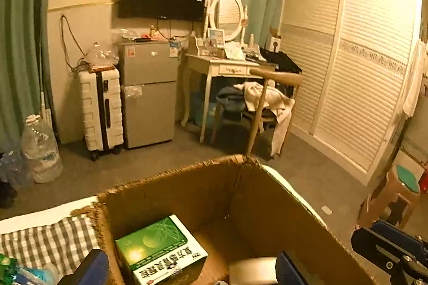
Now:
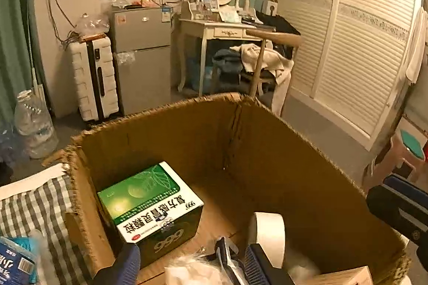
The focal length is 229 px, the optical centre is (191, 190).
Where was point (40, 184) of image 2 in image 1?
[56, 220]
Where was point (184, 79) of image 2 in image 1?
[187, 114]
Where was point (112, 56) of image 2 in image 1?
[119, 89]
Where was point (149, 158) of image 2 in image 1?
[161, 212]
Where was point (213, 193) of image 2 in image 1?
[215, 241]
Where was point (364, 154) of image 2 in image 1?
[360, 189]
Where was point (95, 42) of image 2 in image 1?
[104, 73]
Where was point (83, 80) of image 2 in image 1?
[90, 110]
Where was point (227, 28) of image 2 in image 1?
[231, 66]
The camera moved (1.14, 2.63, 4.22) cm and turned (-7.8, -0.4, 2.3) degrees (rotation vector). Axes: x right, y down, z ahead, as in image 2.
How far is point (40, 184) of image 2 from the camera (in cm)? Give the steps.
In image 1: (56, 220)
Lens distortion: too large to triangulate
Estimated depth ~ 33.7 cm
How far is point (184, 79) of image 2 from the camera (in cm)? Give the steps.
In image 1: (187, 114)
Lens distortion: too large to triangulate
Estimated depth ~ 188.1 cm
